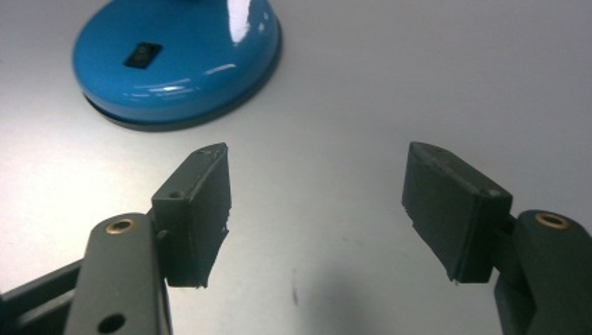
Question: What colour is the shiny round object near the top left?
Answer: Bright blue

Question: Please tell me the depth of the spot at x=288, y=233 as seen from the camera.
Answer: ~5.7 inches

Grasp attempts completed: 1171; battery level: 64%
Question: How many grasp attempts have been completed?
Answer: 1171 grasp attempts have been completed.

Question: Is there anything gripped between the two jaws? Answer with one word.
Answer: No

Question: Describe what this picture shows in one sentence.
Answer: Two dark gripper jaws are held open over a smooth grey surface, with a shiny blue round base at the top left.

